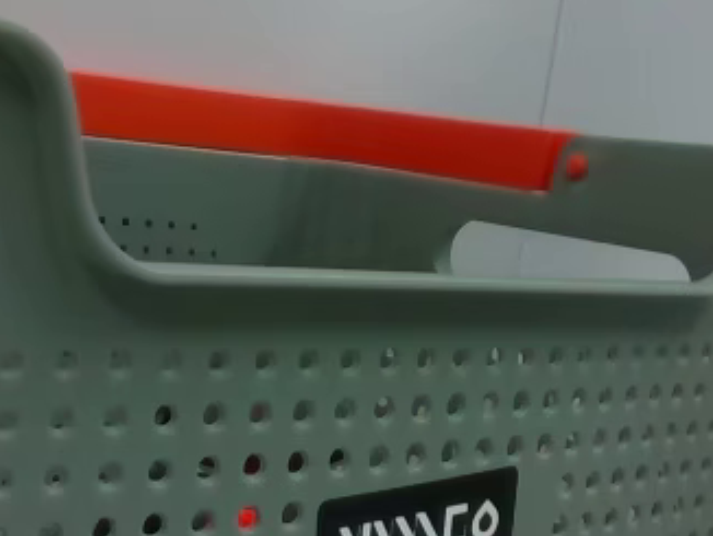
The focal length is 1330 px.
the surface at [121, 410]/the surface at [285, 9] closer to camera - The surface at [121, 410]
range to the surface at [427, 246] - 532 mm
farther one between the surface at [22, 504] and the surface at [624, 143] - The surface at [624, 143]
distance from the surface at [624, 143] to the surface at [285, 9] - 165 mm
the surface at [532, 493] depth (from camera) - 304 mm
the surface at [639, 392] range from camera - 325 mm
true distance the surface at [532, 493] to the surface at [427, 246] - 237 mm
